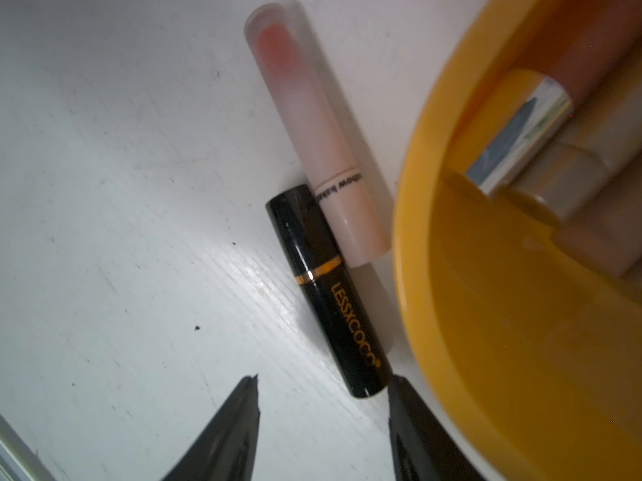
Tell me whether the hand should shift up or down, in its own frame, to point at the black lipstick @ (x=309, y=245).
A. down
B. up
B
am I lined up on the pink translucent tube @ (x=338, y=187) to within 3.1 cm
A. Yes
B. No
B
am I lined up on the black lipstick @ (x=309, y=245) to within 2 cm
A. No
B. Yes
A
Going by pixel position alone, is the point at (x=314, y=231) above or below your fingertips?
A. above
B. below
A
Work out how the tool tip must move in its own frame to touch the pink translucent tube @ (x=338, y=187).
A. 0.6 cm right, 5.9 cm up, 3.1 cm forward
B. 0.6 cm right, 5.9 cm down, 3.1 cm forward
A
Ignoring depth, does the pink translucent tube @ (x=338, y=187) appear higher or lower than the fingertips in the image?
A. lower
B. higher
B
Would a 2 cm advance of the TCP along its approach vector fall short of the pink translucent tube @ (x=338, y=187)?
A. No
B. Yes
B
